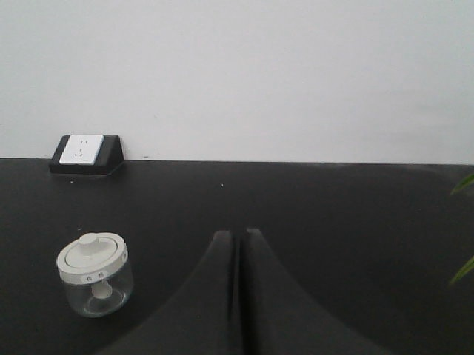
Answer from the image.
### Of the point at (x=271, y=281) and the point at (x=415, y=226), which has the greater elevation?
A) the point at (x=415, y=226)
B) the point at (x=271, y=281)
B

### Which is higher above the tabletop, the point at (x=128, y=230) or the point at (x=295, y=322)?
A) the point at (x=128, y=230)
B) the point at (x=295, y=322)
B

